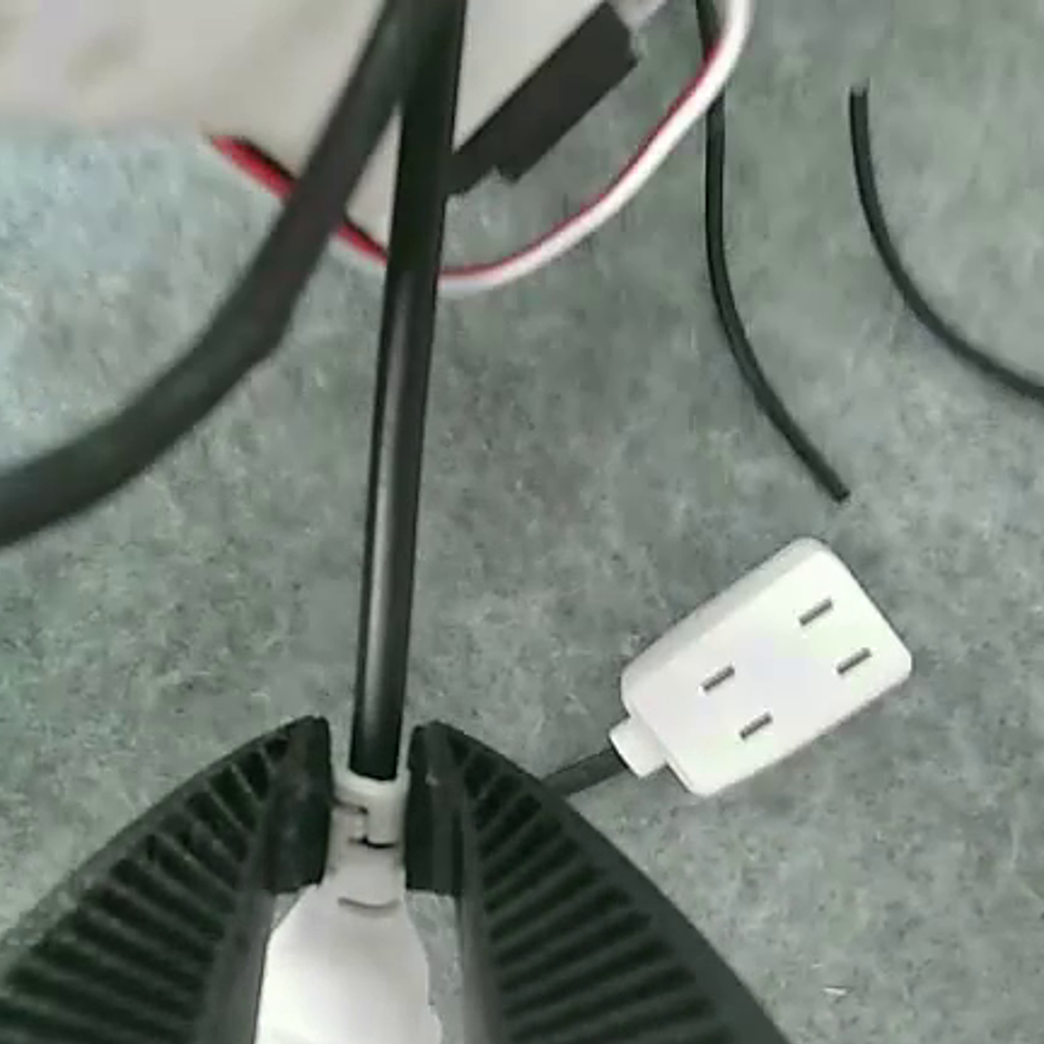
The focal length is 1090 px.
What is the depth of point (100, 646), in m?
0.230
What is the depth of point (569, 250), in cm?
22.3
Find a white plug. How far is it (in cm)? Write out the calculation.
Position in the image: (793, 651)
Opposite edges: (629, 764), (869, 597)
Size in the image = sqrt((869 - 629)^2 + (764 - 597)^2) = 292 px
Real size ≈ 5.8 cm
Depth = focal length * real size / size in the image = 1090 * 5.8 / 292 = 21.7 cm
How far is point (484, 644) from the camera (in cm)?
23.1
